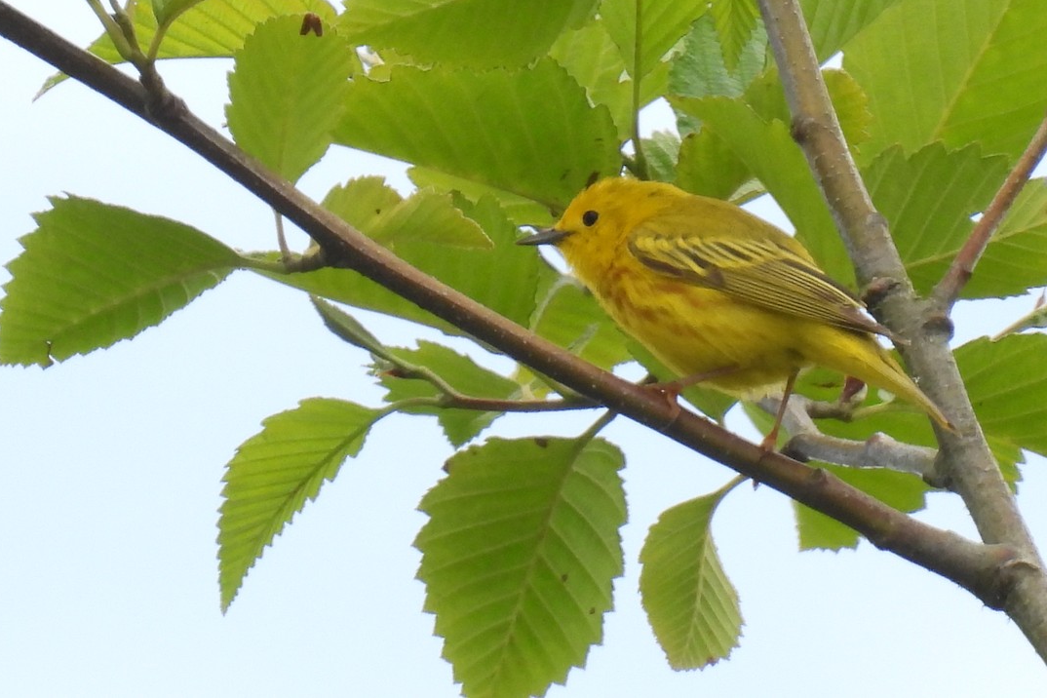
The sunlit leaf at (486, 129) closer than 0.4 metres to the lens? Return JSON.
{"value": false}

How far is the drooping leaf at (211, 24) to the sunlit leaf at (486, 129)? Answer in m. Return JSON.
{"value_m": 0.078}

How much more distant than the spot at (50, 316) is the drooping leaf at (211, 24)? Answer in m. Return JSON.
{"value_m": 0.071}

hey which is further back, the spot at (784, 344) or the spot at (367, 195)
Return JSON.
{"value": "spot at (784, 344)"}

